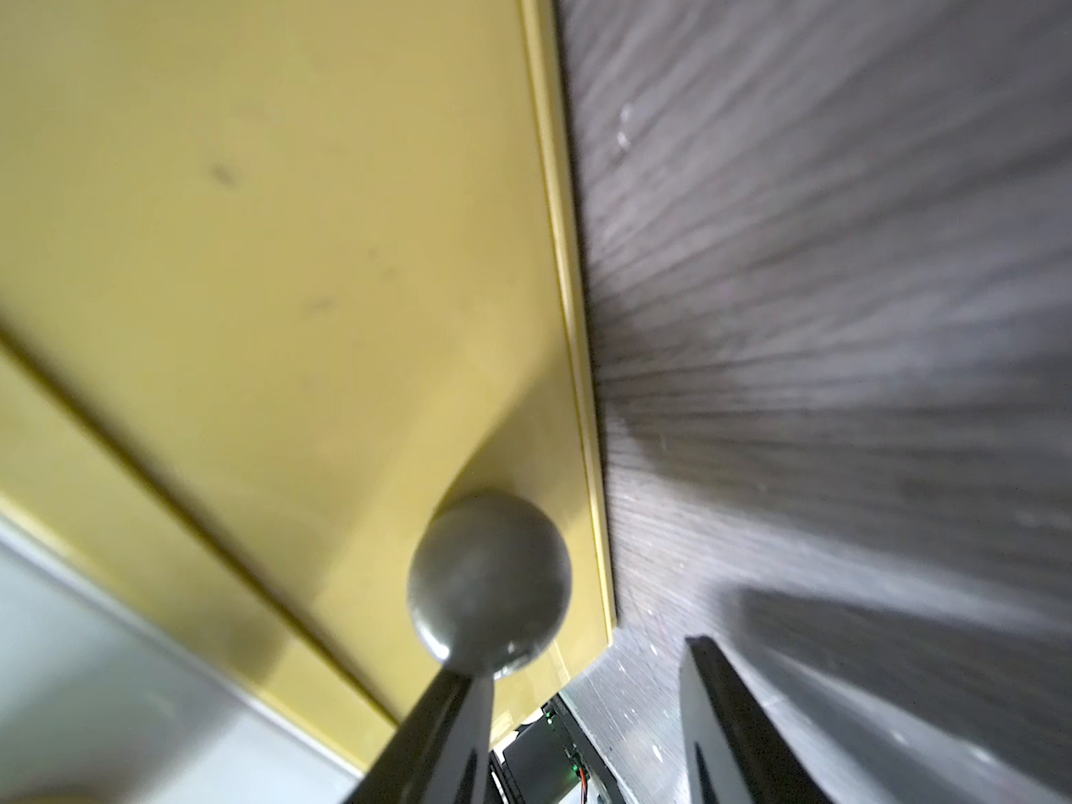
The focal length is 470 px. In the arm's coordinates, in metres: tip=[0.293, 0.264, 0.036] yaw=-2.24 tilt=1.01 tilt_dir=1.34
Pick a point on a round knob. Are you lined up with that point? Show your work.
Round knob: pixel (488, 591)
Going straight down, the gripper lands at: (680, 593)
Gap right in the picture ≈ -0.013 m
Gap up in the picture ≈ 0.026 m
Picture right, in the arm's axes = (cos(yaw), sin(yaw)) = (cos(-2.24), sin(-2.24)) = (-0.620, -0.784)
Picture up, in the arm's axes = (-sin(yaw), cos(yaw)) = (0.784, -0.620)
Move = gap right × picture right + gap up × picture up = -0.013 × (-0.620, -0.784) + 0.026 × (0.784, -0.620) = (0.028, -0.006) m
Goal = tip + move = (0.293, 0.264) + (0.028, -0.006) = (0.321, 0.258) m
Length of the move = √(0.028² + (-0.006)²) = 0.029 m
Lined up (within 0.02 m)? 0.029 ≥ 0.02, so no
